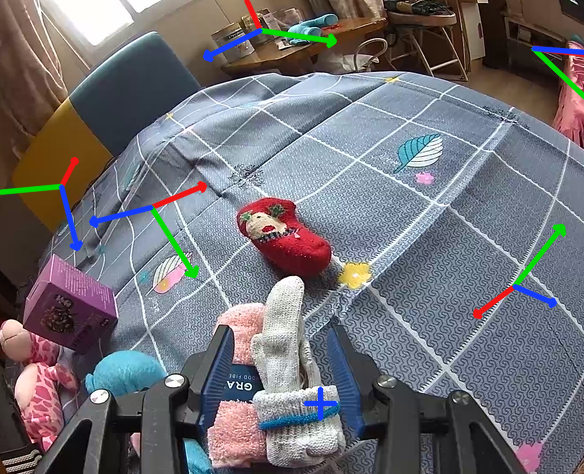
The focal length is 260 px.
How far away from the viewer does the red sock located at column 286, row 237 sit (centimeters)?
approx. 21.4 centimeters
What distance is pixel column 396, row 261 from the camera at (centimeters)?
approx. 18.9 centimeters
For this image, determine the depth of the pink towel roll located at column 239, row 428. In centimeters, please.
approx. 12.4 centimeters
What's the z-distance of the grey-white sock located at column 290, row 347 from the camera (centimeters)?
approx. 13.8 centimeters
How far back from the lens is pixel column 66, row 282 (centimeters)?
approx. 22.2 centimeters
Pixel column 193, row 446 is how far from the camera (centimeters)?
approx. 14.1 centimeters
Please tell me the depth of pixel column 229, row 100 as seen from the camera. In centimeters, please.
approx. 51.5 centimeters
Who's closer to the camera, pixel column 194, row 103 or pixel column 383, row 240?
pixel column 383, row 240
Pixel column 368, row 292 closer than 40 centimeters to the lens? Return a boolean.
true
